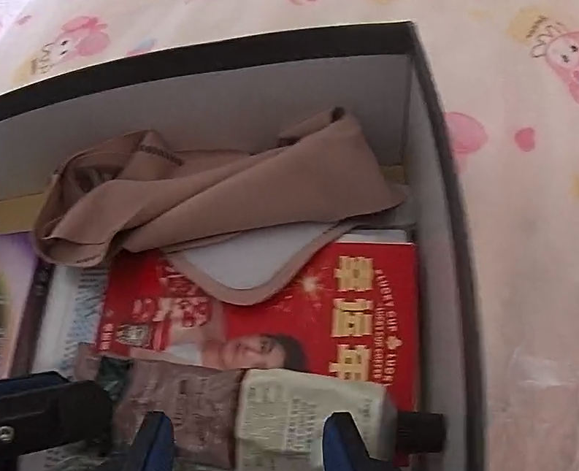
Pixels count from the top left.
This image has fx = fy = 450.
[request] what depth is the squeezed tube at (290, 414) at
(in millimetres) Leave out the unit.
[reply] 138
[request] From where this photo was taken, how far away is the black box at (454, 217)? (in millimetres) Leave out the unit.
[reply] 123
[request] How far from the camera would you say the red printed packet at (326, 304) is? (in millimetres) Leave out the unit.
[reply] 177
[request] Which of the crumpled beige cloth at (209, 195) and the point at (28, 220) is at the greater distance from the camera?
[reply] point at (28, 220)
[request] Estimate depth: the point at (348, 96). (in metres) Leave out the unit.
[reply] 0.192
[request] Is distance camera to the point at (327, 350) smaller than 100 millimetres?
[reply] No
